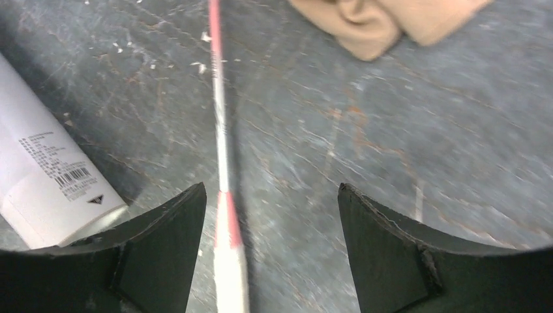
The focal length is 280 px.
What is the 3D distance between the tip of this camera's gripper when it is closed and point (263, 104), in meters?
0.10

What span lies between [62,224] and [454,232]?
297 millimetres

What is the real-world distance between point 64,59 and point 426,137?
0.31 m

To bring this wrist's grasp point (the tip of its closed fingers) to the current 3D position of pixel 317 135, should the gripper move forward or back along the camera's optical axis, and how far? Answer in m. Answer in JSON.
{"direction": "forward", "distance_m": 0.081}

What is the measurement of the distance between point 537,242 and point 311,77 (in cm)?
22.7

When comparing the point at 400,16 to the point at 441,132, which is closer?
the point at 400,16

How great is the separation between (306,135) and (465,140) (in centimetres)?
12.6

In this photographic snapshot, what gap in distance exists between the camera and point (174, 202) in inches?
4.45

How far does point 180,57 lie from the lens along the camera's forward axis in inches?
9.15

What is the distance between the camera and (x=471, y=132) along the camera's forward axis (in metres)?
0.22

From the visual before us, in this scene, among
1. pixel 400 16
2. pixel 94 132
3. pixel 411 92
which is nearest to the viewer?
pixel 400 16

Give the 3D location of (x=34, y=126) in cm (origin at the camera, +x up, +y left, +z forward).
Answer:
(2.2, 17.5, 20.3)

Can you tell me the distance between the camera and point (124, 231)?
84mm

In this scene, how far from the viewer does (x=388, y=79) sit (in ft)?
0.73

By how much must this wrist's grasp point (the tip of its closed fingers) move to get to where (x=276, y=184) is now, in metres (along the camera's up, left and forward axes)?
(-0.006, -0.003, 0.088)

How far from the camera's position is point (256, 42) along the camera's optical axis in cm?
22.7

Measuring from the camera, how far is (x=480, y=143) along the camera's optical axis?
22.2 centimetres

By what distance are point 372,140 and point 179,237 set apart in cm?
17.4

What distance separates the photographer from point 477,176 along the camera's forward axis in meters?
0.23

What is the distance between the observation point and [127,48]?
0.23 metres

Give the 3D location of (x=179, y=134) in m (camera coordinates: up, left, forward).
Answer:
(0.020, 0.082, 0.240)

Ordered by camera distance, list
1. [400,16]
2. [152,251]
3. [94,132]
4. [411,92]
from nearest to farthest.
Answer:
[152,251], [400,16], [411,92], [94,132]

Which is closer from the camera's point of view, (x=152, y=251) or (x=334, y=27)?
(x=152, y=251)

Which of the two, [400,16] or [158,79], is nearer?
[400,16]

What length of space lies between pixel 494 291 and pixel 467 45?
0.23m

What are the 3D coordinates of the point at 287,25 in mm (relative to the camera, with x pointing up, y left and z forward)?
(105, -10, 223)

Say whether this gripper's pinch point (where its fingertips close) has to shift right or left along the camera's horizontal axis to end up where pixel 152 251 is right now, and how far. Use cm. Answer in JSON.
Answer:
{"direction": "left", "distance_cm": 3.5}
